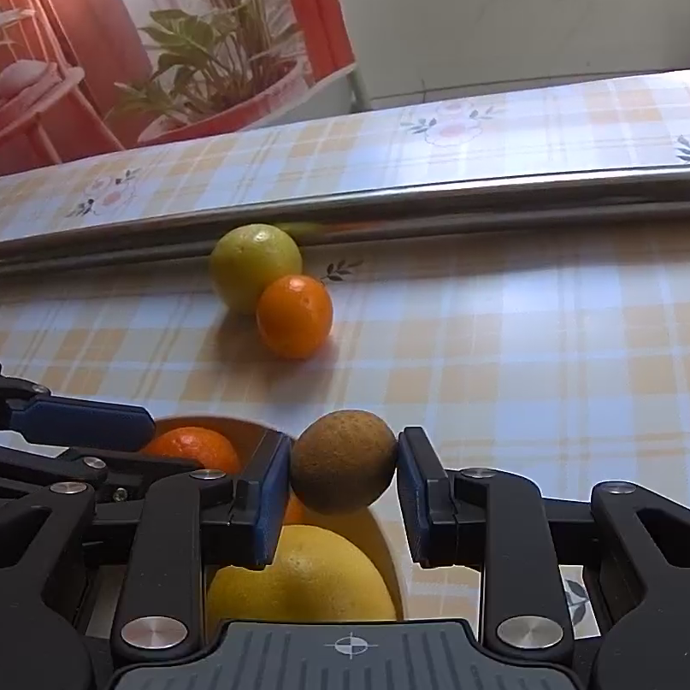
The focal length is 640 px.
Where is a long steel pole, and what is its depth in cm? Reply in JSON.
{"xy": [498, 209], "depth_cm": 30.6}
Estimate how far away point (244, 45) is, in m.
1.055
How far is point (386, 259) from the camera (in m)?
0.332
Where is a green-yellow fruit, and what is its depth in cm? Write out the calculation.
Pixel: (251, 256)
Endpoints: (216, 292), (286, 234)
Span in pixels = sqrt((286 - 216)**2 + (292 - 234)**2) = 91 px
Real span ~ 4.5 cm
Distance = focal length * real span / span in pixels = 640 * 4.5 / 91 = 31.6 cm
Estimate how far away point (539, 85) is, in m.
1.352
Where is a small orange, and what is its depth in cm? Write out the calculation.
Pixel: (294, 313)
Endpoints: (294, 274), (294, 359)
Span in pixels = 359 - 274 = 85 px
Real span ~ 3.8 cm
Distance = focal length * real span / span in pixels = 640 * 3.8 / 85 = 28.6 cm
